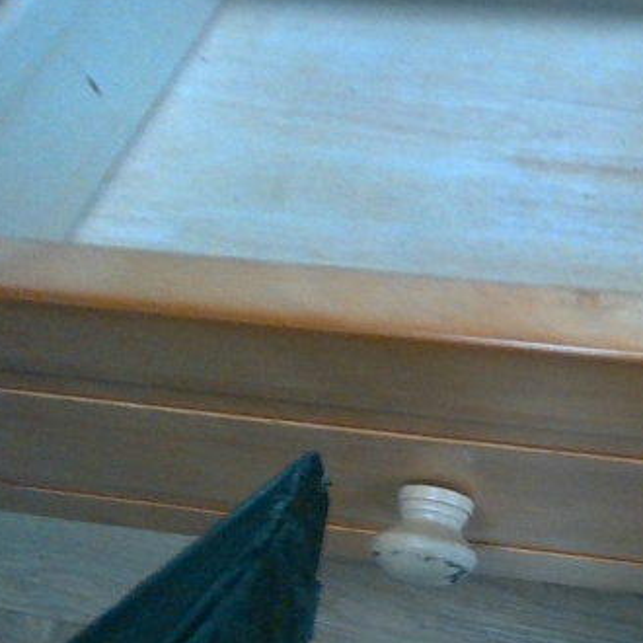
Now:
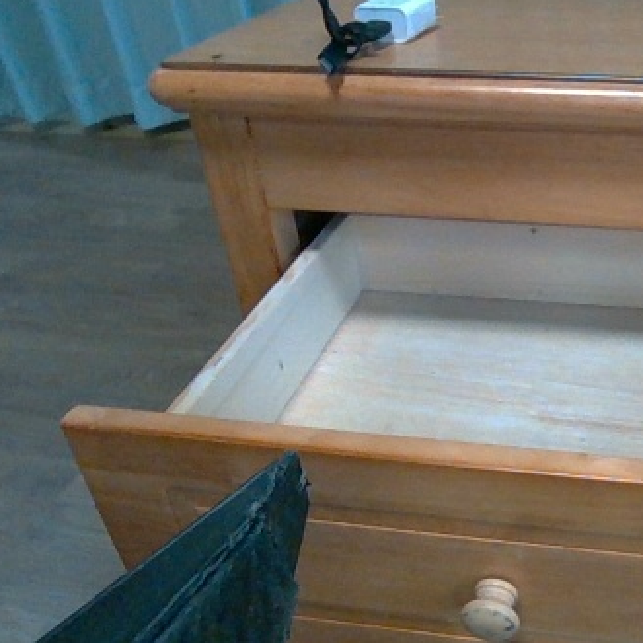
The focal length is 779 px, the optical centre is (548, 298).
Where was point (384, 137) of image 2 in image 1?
out of view
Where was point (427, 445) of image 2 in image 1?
[249, 276]
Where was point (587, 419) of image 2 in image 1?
[594, 162]
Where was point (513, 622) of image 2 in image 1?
[463, 566]
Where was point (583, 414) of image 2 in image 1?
[588, 152]
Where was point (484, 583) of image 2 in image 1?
[410, 493]
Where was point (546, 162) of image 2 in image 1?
out of view
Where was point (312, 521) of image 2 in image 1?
[80, 400]
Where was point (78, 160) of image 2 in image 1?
out of view
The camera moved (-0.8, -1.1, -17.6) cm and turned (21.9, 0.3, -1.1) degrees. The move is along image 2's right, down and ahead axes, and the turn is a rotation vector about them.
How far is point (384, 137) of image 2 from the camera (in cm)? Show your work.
In image 1: out of view, so can't triangulate
Estimated depth: about 44.9 cm
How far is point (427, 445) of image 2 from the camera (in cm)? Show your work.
In image 1: (249, 276)
Lens distortion: small
With the camera's turn undone = (249, 276) rotated by (-21.9, -0.3, 1.1) degrees = (222, 580)
Shift in x = 222 - 427 = -205 px
Pixels from centre = 222 - 548 = -326 px
Depth = (focal length * move right - pixels from centre * move ahead) / shift = (779 * (-0.8) - (-326) * (-17.6)) / (-205) = (-623.2 - 5737.6) / (-205) = -6360.8 / (-205) = 31.0 cm
